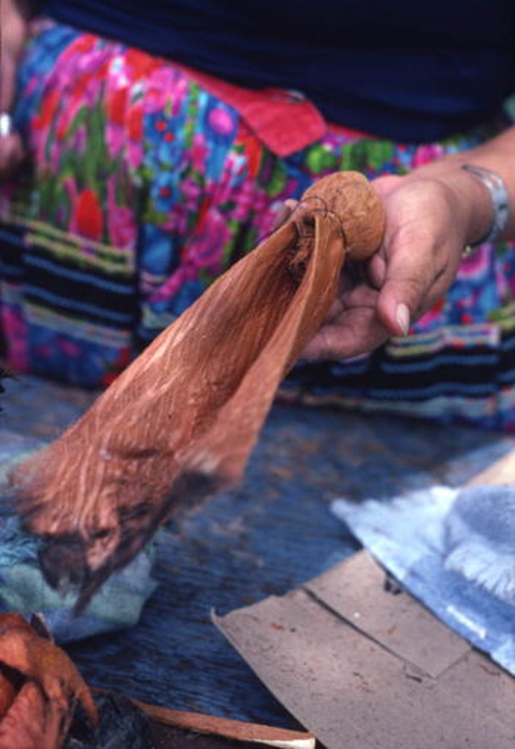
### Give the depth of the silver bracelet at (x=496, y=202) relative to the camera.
About 93.0 cm.

